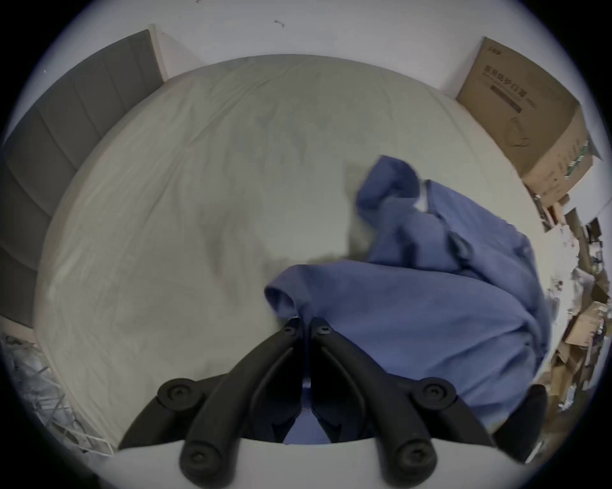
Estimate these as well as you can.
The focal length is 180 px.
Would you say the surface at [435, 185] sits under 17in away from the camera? yes
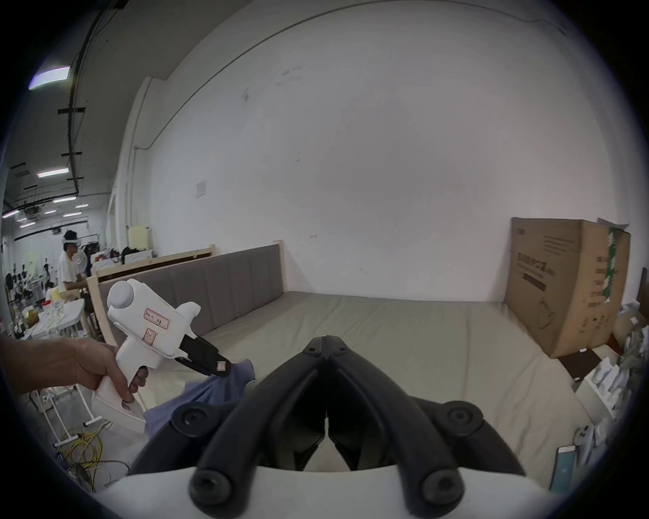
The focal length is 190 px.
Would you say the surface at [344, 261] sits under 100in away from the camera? yes
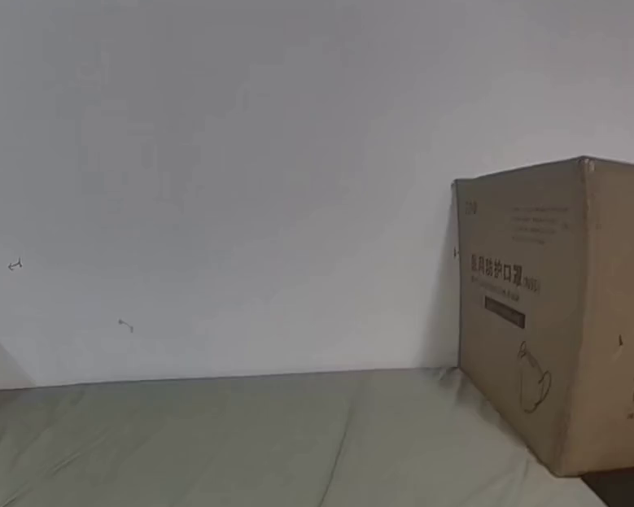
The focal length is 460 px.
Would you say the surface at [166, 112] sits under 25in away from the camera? no
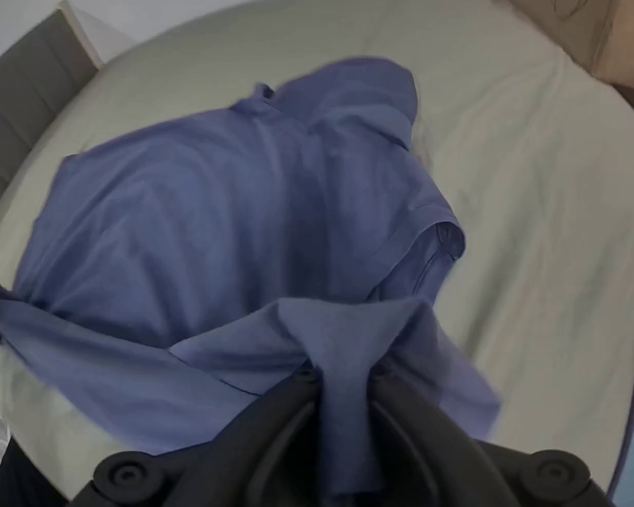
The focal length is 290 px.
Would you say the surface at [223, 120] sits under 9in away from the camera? no
